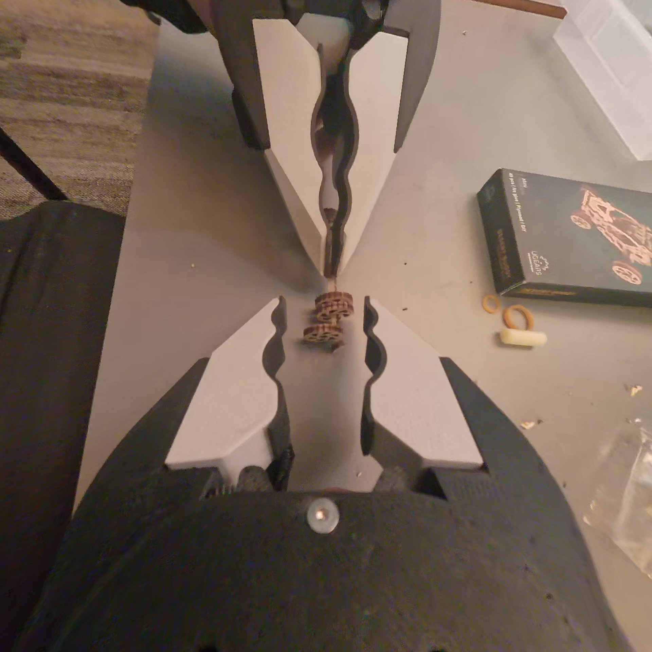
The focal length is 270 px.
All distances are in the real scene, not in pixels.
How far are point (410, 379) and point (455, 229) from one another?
166mm

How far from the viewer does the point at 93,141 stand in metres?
0.950

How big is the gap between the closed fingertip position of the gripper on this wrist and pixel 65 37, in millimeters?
1765

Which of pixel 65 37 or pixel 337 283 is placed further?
pixel 65 37

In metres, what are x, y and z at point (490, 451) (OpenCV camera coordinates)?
(0.039, 0.030, 0.064)

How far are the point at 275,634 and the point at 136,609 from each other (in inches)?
0.80

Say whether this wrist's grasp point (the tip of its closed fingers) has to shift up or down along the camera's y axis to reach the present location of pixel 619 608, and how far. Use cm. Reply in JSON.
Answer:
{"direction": "down", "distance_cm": 16.1}

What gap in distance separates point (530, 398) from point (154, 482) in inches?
7.85

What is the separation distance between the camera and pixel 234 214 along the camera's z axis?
0.583 feet

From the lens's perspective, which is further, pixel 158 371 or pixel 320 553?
pixel 158 371

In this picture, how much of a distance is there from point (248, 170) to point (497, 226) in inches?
7.10

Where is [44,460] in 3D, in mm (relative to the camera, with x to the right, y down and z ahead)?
(-128, 61, 124)

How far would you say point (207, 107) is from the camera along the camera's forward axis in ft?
0.660

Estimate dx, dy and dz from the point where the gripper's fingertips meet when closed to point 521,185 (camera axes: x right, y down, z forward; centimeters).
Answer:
(13.8, -8.5, 4.2)

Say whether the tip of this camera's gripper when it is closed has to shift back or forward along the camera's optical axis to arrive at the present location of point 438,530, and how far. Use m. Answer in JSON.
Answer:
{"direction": "back", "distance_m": 0.105}

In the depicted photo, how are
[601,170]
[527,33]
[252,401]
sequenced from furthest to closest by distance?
[527,33]
[601,170]
[252,401]

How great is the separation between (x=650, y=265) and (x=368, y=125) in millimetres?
217

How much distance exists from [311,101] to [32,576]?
0.736 feet

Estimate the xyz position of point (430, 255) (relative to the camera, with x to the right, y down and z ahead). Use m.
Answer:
(0.073, -0.050, 0.193)

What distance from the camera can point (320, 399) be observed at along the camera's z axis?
150mm

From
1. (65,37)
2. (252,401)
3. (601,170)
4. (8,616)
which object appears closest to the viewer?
(252,401)

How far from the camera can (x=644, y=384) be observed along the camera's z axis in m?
0.187

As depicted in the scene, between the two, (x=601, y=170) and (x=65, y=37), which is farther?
(x=65, y=37)

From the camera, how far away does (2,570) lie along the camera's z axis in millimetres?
109

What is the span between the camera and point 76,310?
154mm

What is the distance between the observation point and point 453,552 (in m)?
0.045

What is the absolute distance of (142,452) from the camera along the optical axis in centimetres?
6.3
